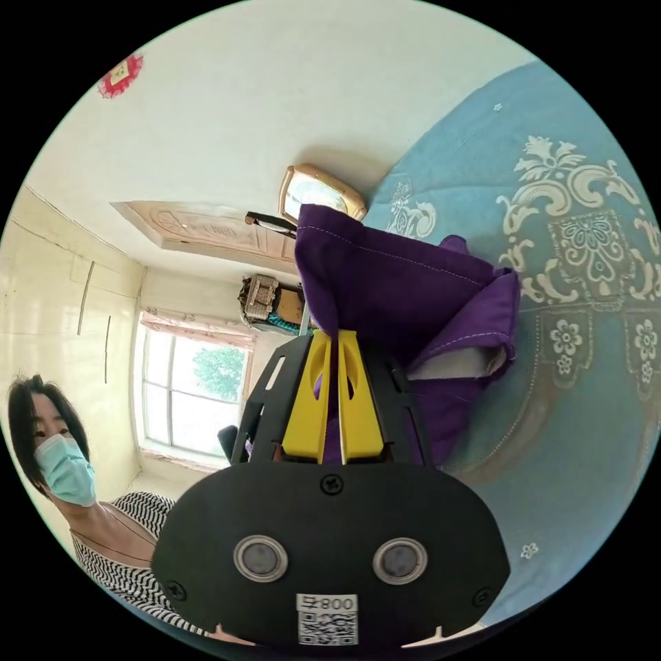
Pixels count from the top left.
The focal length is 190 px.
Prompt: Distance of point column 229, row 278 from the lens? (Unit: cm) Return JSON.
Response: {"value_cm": 253.6}

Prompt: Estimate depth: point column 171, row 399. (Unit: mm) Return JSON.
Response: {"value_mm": 2721}

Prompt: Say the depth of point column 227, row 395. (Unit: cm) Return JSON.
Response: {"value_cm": 300.7}

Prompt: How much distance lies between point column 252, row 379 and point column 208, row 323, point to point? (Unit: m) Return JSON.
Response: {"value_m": 1.119}

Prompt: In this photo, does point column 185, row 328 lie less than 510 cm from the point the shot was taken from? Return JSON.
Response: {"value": true}

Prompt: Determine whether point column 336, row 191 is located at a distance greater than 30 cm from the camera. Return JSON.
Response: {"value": true}

